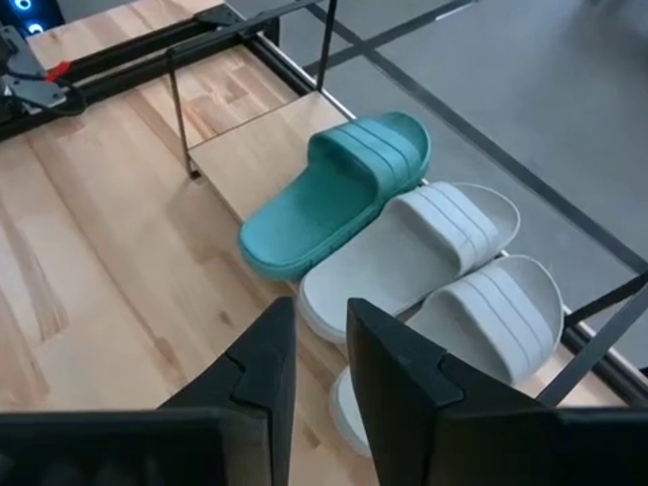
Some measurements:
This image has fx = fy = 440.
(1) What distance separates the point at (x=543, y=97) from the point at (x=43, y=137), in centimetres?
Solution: approx. 220.0 cm
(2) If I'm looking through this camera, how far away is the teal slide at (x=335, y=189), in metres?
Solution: approx. 0.472 m
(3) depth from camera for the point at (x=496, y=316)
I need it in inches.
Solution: approx. 15.1 in
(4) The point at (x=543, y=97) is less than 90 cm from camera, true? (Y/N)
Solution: N
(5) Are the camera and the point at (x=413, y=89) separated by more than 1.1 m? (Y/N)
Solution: Y
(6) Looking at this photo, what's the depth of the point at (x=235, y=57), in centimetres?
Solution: approx. 67.4 cm
